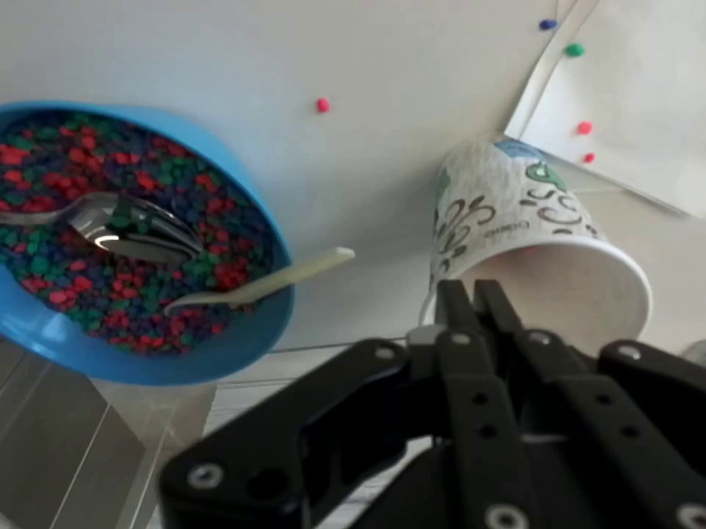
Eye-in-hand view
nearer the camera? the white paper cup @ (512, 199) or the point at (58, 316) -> The white paper cup @ (512, 199).
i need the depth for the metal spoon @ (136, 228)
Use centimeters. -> 28.4 centimetres.
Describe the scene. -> A blue bowl full of small red, green and dark blue pieces sits on a pale surface, with a metal spoon and a pale plastic utensil in it. A patterned white paper cup lies tipped near a black gripper. A few loose colored pieces are scattered on the surface and on white sheets nearby.
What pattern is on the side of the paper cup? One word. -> Swirls
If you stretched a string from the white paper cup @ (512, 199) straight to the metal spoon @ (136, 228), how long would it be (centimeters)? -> 19.0 centimetres.
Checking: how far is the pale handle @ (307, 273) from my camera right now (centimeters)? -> 24.5 centimetres.
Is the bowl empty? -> No, it's full of colored pieces.
